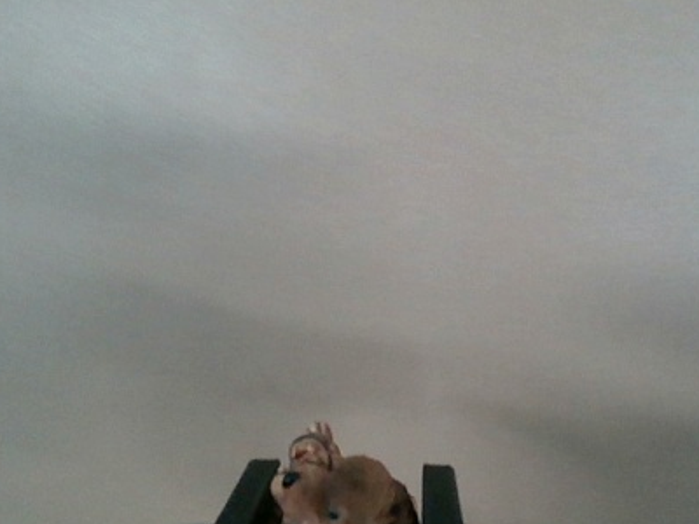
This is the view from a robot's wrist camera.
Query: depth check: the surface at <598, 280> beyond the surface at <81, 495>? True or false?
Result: false
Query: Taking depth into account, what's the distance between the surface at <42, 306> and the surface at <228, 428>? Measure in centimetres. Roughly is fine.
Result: 10 centimeters
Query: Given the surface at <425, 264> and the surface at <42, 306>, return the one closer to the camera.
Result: the surface at <425, 264>
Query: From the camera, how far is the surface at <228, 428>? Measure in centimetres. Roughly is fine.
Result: 31 centimeters
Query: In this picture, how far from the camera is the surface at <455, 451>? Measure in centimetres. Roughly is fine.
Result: 28 centimeters
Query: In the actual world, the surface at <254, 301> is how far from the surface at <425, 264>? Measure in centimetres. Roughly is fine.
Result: 8 centimeters
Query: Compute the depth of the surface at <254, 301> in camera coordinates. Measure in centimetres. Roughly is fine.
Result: 30 centimeters
